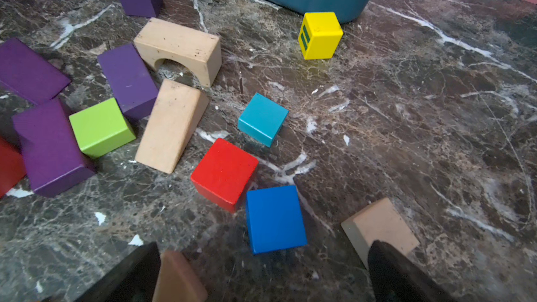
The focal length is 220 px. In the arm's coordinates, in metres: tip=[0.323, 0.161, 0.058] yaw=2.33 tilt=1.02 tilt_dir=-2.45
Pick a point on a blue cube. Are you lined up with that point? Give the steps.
Blue cube: at (275, 218)
Spot straight below the gripper: (253, 261)
Error right in the picture ≈ 0.009 m
Error up in the picture ≈ 0.018 m
Picture right, in the arm's axes = (cos(yaw), sin(yaw)) = (cos(2.33), sin(2.33)) = (-0.688, 0.725)
Picture up, in the arm's axes = (-sin(yaw), cos(yaw)) = (-0.725, -0.688)
Move = error right × picture right + error up × picture up = 0.009 × (-0.688, 0.725) + 0.018 × (-0.725, -0.688) = (-0.019, -0.006) m
Goal = tip + move = (0.323, 0.161) + (-0.019, -0.006) = (0.304, 0.155) m
Distance to move = √((-0.019)² + (-0.006)²) = 0.01992 m
Lined up (within 0.02 m)? 0.01992 < 0.02, so yes
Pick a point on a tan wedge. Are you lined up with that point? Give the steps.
Tan wedge: at (172, 125)
Spot straight below the gripper: (253, 261)
Error right in the picture ≈ -0.061 m
Error up in the picture ≈ 0.077 m
Picture right, in the arm's axes = (cos(yaw), sin(yaw)) = (cos(2.33), sin(2.33)) = (-0.688, 0.725)
Picture up, in the arm's axes = (-sin(yaw), cos(yaw)) = (-0.725, -0.688)
Move = error right × picture right + error up × picture up = -0.061 × (-0.688, 0.725) + 0.077 × (-0.725, -0.688) = (-0.014, -0.097) m
Goal = tip + move = (0.323, 0.161) + (-0.014, -0.097) = (0.309, 0.064) m
Distance to move = √((-0.014)² + (-0.097)²) = 0.098 m
Lined up (within 0.02 m)? 0.098 ≥ 0.02, so no
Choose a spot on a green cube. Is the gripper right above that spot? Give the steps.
Green cube: at (100, 127)
Spot straight below the gripper: (253, 261)
Error right in the picture ≈ -0.108 m
Error up in the picture ≈ 0.072 m
Picture right, in the arm's axes = (cos(yaw), sin(yaw)) = (cos(2.33), sin(2.33)) = (-0.688, 0.725)
Picture up, in the arm's axes = (-sin(yaw), cos(yaw)) = (-0.725, -0.688)
Move = error right × picture right + error up × picture up = -0.108 × (-0.688, 0.725) + 0.072 × (-0.725, -0.688) = (0.022, -0.128) m
Goal = tip + move = (0.323, 0.161) + (0.022, -0.128) = (0.345, 0.033) m
Distance to move = √(0.022² + (-0.128)²) = 0.130 m
Lined up (within 0.02 m)? 0.130 ≥ 0.02, so no
